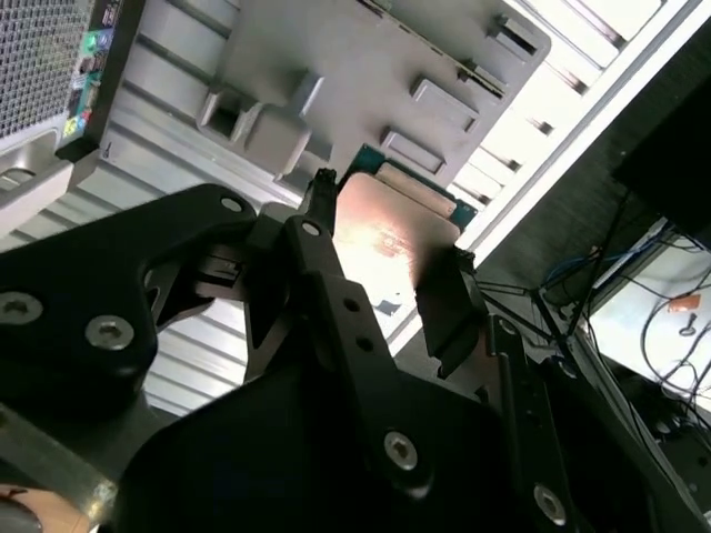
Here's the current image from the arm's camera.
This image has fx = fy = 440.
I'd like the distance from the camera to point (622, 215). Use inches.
Roughly 52.2 in.

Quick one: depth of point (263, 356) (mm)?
The camera is 98 mm from point (263, 356).

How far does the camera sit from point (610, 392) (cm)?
It's roughly 113.1 cm from the lens.

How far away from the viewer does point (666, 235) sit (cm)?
I'd say 108.8 cm.

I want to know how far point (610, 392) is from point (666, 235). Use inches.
Best guess: 16.6 in.

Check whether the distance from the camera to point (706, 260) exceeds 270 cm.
No

